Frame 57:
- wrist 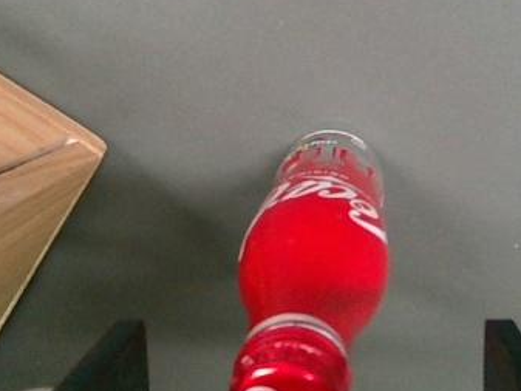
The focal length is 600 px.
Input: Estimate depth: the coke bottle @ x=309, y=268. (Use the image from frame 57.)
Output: 185 mm
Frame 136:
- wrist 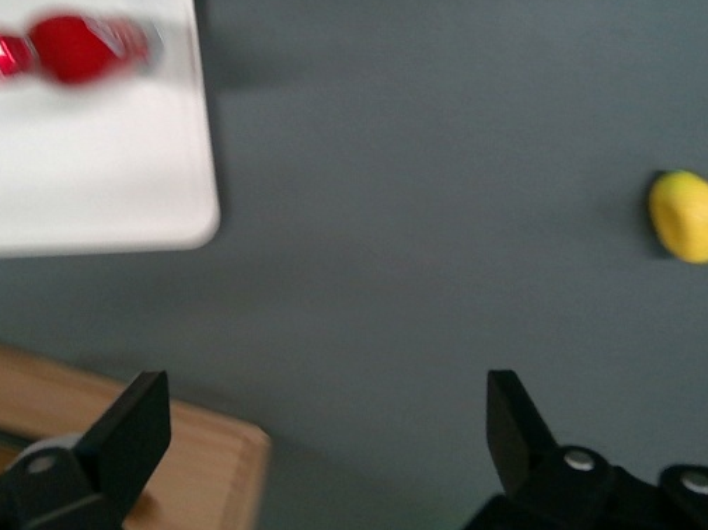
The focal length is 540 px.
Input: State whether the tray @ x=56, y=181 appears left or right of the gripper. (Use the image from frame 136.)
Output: left
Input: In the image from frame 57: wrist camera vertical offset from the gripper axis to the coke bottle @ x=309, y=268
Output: up by 6 mm
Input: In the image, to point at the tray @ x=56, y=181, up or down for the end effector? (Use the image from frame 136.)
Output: up
